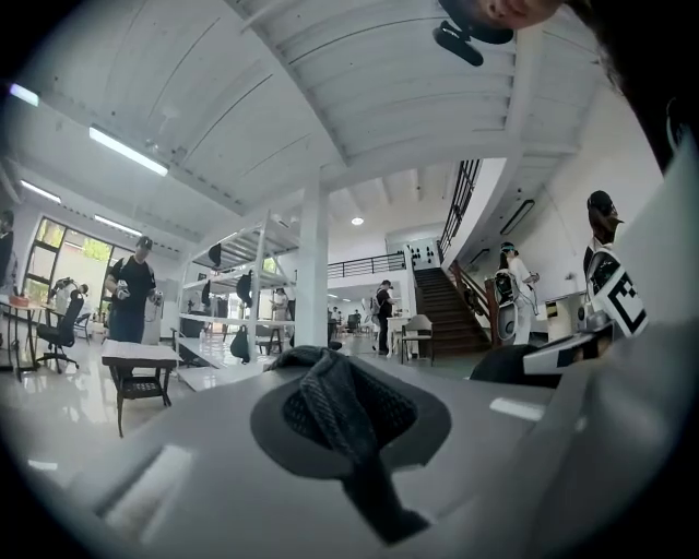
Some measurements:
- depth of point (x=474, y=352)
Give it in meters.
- about 2.483 meters
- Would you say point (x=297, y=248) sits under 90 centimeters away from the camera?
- no
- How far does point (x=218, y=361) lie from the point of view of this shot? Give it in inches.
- about 47.8 inches
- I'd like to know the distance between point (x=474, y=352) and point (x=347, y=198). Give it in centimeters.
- about 756.4 centimeters
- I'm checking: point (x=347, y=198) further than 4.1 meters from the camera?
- yes
